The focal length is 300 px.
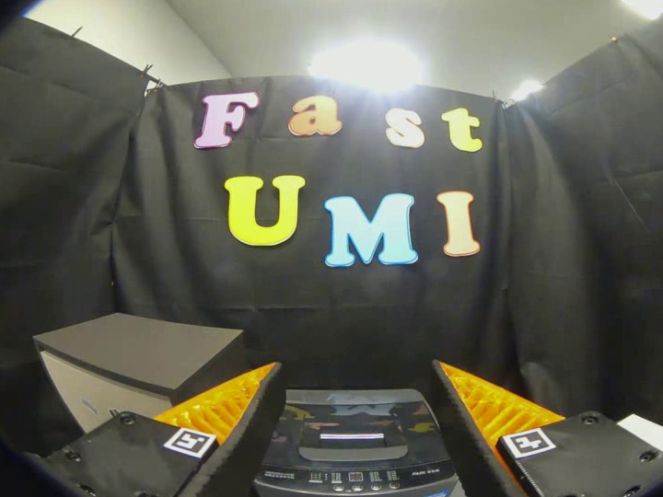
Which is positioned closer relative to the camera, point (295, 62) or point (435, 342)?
point (435, 342)

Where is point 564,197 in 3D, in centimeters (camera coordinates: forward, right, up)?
(72.0, 74.2, 18.8)

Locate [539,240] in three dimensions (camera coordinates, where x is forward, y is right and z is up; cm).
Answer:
(80.5, 68.0, 2.7)

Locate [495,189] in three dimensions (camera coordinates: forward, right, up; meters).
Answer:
(0.937, 0.590, 0.248)

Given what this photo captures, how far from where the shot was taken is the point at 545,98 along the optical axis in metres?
0.760

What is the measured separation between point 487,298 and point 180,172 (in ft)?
3.786

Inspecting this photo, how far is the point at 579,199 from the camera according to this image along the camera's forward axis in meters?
0.662

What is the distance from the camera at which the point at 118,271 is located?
810 millimetres

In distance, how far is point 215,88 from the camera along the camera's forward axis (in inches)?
36.35

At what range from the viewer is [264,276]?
3.000 ft

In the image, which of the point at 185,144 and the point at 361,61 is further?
the point at 361,61

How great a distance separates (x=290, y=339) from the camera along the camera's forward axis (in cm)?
89.5

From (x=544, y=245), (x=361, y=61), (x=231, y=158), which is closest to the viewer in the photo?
(x=544, y=245)

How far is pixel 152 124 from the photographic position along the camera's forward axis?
87.0cm

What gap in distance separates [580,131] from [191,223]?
1.339 m

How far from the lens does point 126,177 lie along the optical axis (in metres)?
0.837

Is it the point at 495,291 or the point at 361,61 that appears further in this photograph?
the point at 361,61

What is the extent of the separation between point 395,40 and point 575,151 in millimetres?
1668

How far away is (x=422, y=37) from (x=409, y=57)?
25.6 centimetres

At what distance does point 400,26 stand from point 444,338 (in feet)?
7.070

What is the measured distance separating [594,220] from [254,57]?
2524mm

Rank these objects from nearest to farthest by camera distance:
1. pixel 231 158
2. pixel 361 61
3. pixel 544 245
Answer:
pixel 544 245
pixel 231 158
pixel 361 61

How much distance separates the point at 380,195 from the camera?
934mm
